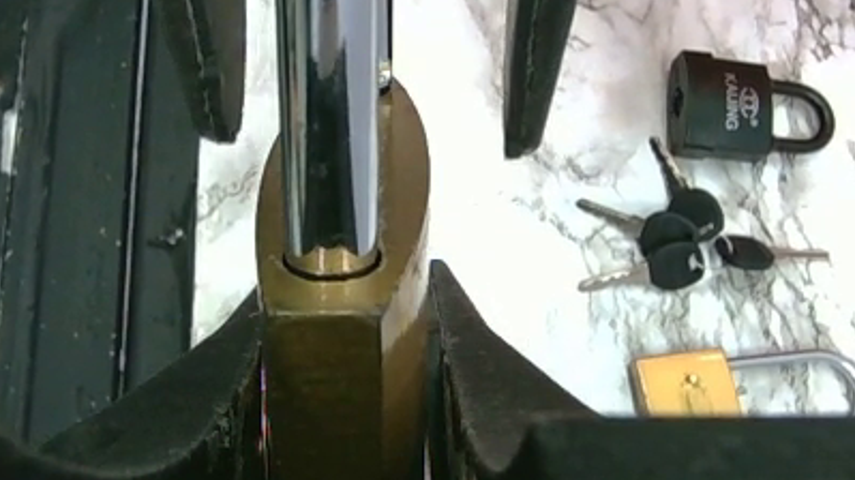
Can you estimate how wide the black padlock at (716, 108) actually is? Around 52 millimeters across.
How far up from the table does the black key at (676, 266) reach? Its top is 17 millimeters up.
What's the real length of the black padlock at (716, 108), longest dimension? I'd put the black padlock at (716, 108) at 90 millimeters.
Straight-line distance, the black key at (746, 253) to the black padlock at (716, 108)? Straight line: 77 millimeters.
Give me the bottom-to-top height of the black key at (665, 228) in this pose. Its top is 17 millimeters up.
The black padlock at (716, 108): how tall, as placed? I'd say 28 millimeters.
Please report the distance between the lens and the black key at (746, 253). Estimated at 428 millimeters.
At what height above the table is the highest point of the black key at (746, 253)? Its top is 16 millimeters up.
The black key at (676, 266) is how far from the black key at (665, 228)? Approximately 20 millimeters.
